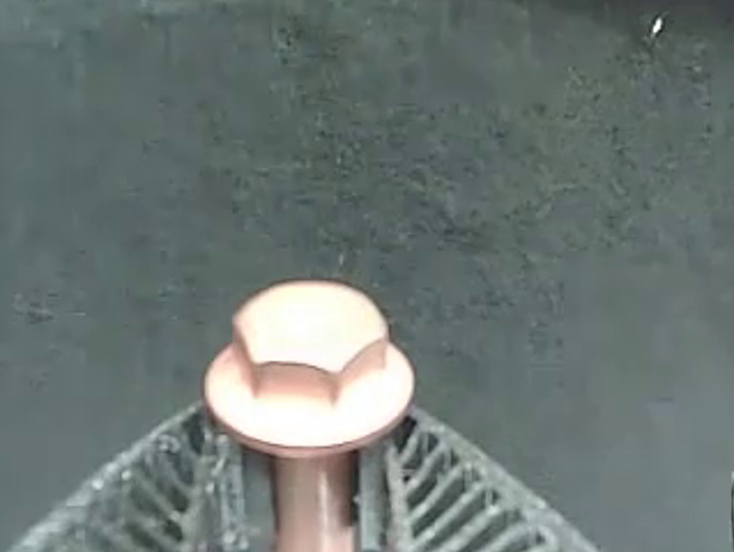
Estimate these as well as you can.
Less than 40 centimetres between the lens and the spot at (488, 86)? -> yes
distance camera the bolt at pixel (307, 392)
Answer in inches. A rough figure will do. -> around 4 inches
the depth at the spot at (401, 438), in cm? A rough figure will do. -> around 12 centimetres
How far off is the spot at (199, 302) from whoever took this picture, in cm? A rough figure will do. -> around 26 centimetres
